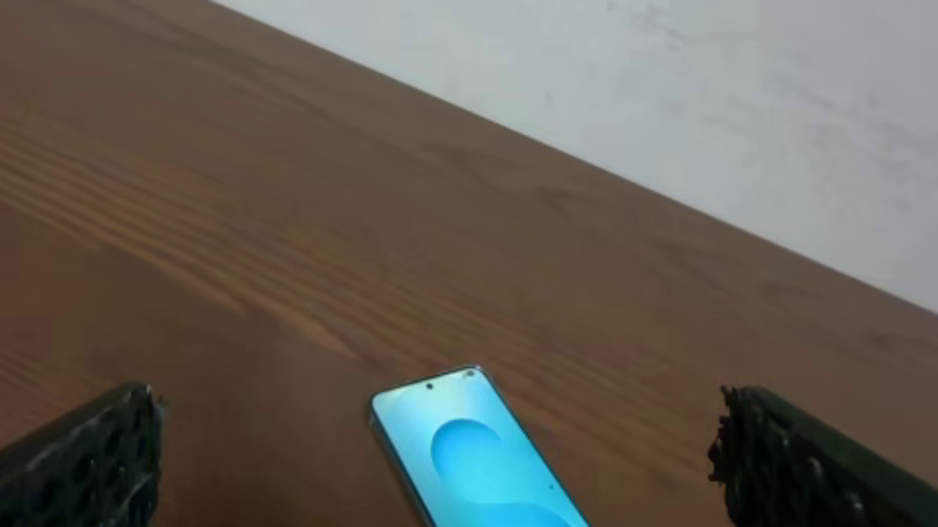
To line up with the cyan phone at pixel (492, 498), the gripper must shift right.
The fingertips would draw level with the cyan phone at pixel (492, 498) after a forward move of twelve centimetres.
